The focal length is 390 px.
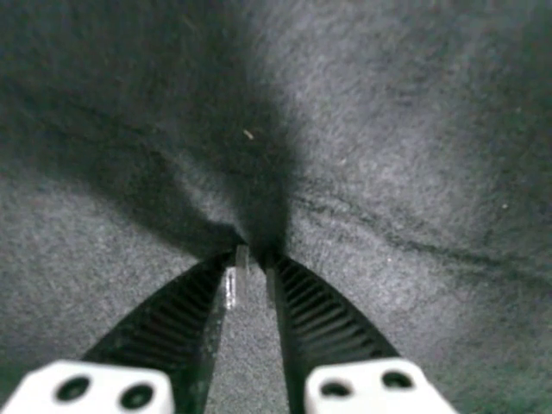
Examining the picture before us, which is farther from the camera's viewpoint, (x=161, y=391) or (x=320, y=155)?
(x=320, y=155)

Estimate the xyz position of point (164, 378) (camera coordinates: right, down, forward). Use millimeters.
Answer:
(-19, 33, 73)

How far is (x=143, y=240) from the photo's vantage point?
0.136m

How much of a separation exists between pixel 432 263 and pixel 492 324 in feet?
0.119

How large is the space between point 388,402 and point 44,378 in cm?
6.2

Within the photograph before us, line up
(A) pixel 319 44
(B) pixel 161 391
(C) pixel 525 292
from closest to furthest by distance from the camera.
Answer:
(B) pixel 161 391
(A) pixel 319 44
(C) pixel 525 292

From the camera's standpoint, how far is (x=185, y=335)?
0.292 feet

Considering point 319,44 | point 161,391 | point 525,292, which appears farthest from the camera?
point 525,292

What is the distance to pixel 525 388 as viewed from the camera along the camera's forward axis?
0.524 feet

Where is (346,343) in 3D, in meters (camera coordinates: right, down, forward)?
(0.017, 0.030, 0.084)

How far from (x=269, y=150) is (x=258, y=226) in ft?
0.092

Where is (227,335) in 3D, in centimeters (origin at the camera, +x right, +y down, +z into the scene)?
(-1.6, 5.4, 15.8)

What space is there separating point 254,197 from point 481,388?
126mm

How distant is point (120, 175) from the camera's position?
0.122 m

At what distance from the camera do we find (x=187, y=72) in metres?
0.103

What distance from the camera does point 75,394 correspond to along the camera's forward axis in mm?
71

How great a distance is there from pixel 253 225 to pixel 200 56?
0.055 metres

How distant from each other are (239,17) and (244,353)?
128mm

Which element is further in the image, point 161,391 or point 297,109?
point 297,109

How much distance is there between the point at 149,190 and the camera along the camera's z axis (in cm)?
12.4

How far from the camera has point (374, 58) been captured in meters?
0.098

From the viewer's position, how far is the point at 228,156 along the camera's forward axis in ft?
0.380
